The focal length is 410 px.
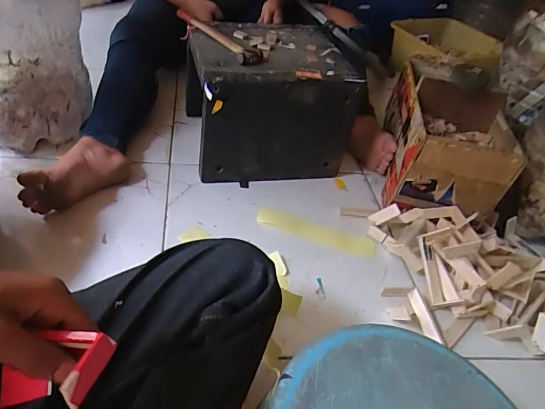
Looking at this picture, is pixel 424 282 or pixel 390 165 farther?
pixel 390 165

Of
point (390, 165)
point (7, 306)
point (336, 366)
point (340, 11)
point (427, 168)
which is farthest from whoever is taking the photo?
point (340, 11)

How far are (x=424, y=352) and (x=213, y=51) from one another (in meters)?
0.582

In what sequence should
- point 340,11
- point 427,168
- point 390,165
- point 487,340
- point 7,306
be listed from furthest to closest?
point 340,11 → point 390,165 → point 427,168 → point 487,340 → point 7,306

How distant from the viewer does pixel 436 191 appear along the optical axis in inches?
28.64

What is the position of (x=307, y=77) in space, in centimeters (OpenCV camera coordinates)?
(5.6, -21.3, 69.9)

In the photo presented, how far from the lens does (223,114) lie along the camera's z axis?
67.7 centimetres

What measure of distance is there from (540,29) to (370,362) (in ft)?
2.529

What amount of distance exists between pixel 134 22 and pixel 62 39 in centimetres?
31.5

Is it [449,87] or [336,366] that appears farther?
[449,87]

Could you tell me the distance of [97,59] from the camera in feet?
4.321

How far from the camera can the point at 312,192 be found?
2.613 feet

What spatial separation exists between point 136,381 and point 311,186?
20.94 inches

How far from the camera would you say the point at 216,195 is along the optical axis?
2.426ft

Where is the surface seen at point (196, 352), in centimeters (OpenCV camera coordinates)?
(-7.1, 13.6, 37.2)

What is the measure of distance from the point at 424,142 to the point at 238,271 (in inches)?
16.58

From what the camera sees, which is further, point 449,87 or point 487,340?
point 449,87

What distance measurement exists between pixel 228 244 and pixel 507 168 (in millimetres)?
487

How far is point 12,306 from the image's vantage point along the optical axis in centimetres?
26.0

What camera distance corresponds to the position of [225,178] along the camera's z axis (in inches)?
29.91

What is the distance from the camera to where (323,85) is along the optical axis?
710 mm

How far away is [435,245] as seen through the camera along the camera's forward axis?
670 millimetres

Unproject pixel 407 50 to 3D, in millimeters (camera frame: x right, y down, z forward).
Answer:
(384, -444, 1235)
